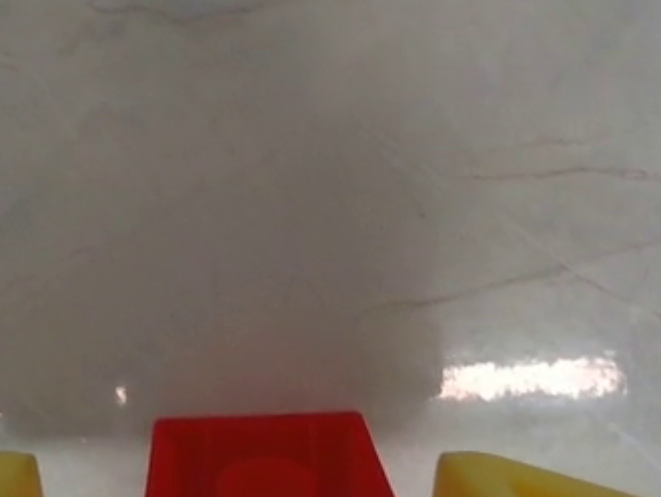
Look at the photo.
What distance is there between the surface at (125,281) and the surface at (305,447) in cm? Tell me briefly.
About 3.5 cm.
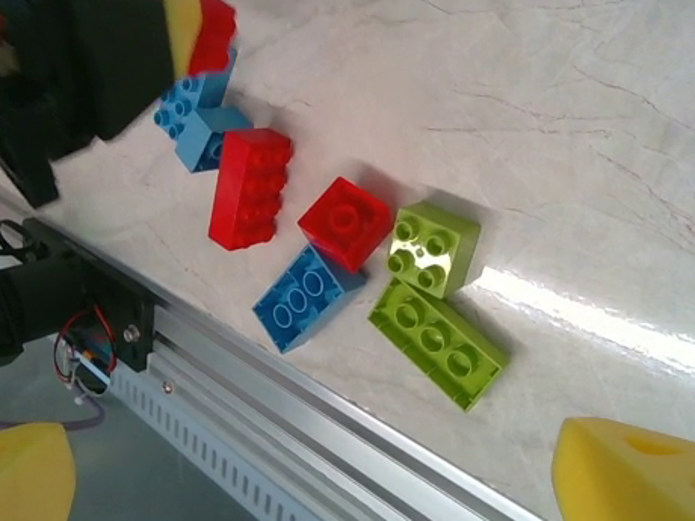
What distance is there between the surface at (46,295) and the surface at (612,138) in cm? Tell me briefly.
About 40.6 cm.
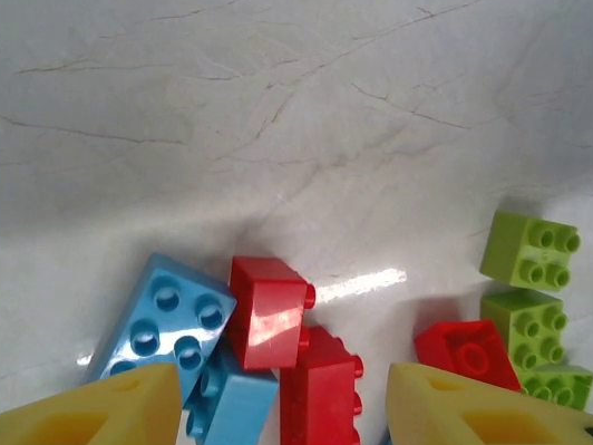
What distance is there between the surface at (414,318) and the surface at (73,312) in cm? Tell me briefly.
About 14.5 cm.
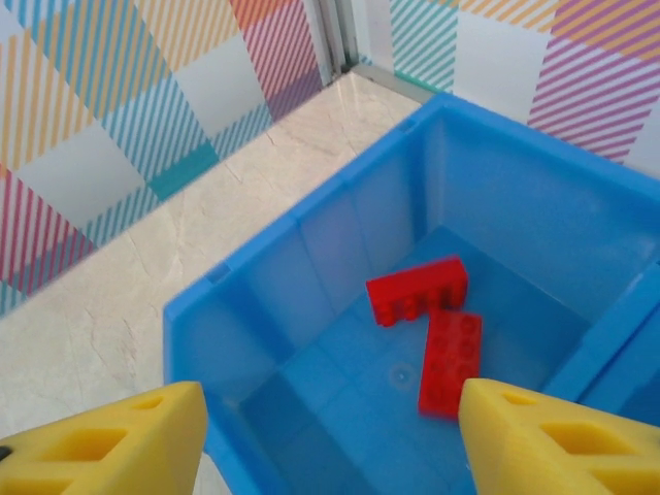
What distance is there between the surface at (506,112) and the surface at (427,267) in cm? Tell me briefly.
About 21.8 cm.
